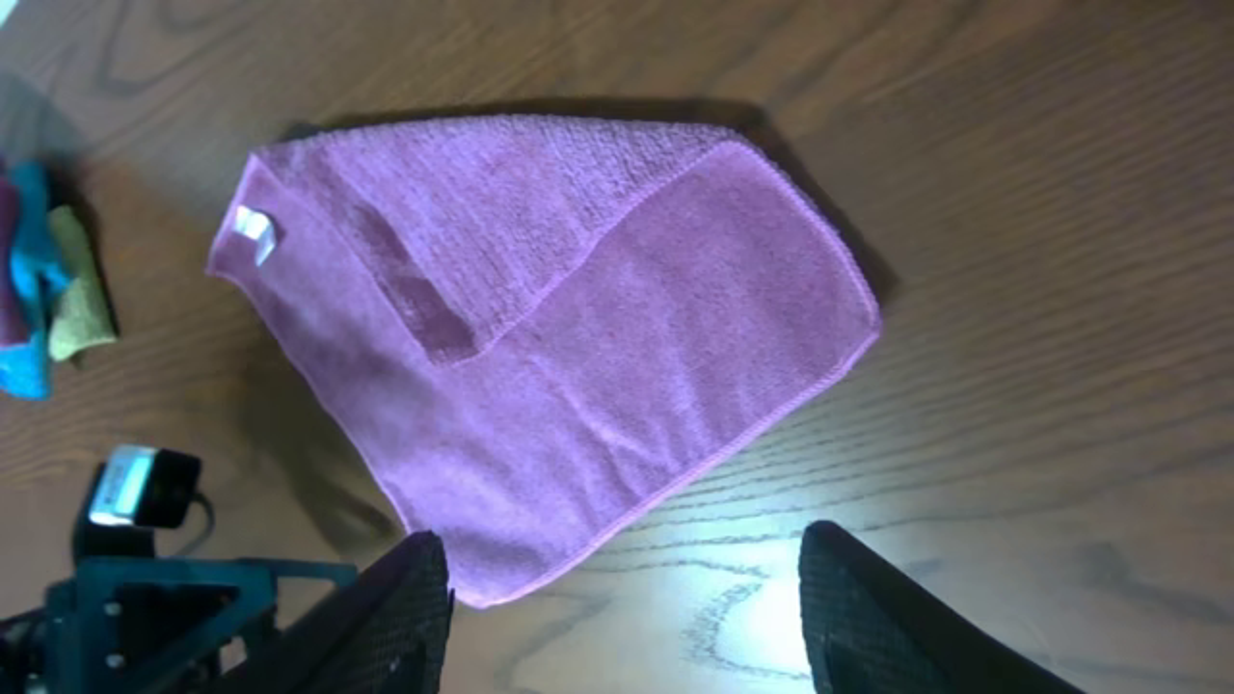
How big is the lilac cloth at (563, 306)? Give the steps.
Real size ≈ 21.9 cm
Edge pixels: (422, 122), (694, 476)
Size in pixels = √((694 - 422)² + (476 - 122)²) = 446 px
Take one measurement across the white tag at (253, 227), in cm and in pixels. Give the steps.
Real size ≈ 3.1 cm
Edge pixels: (241, 207), (269, 251)
Size in pixels = √((269 - 241)² + (251 - 207)²) = 52 px
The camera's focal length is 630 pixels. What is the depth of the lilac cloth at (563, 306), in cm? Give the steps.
Depth = focal length · real size / size in pixels = 630 · 21.9 / 446 = 30.9 cm
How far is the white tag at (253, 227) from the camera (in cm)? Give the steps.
Depth = focal length · real size / size in pixels = 630 · 3.1 / 52 = 37.6 cm
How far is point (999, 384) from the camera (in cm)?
22.9
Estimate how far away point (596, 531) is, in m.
0.317
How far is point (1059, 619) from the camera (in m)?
0.232
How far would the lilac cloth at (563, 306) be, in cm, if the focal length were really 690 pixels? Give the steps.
Depth = focal length · real size / size in pixels = 690 · 21.9 / 446 = 33.9 cm
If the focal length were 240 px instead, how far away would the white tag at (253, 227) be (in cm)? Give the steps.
Depth = focal length · real size / size in pixels = 240 · 3.1 / 52 = 14.3 cm
